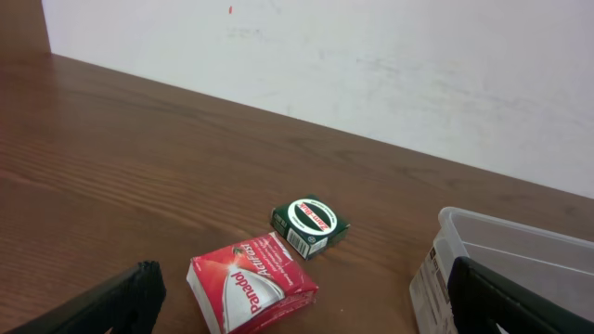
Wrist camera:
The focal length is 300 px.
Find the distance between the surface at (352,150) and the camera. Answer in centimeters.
I'd say 55.6 cm.
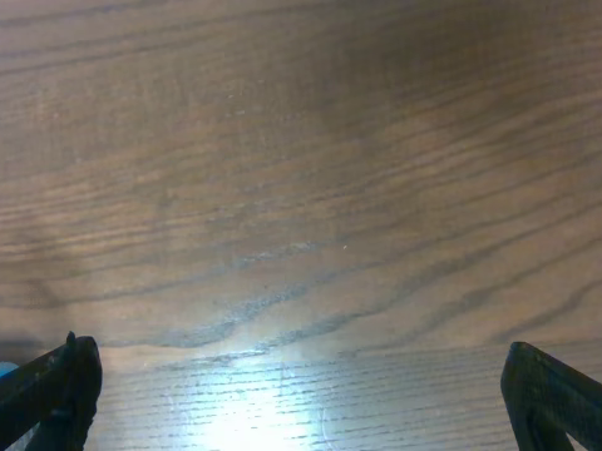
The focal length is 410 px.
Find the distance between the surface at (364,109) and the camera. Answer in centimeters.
I'd say 21.8 cm.
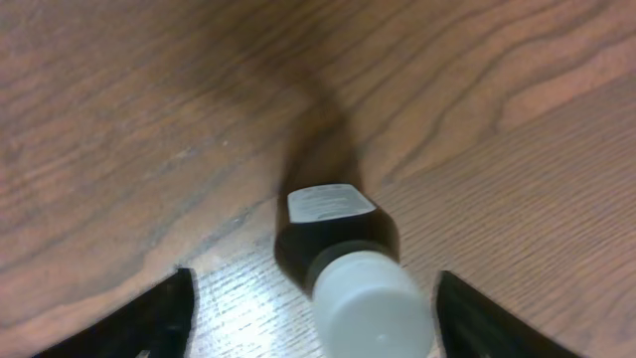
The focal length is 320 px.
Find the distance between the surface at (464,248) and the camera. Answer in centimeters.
I'd say 20.0 cm.
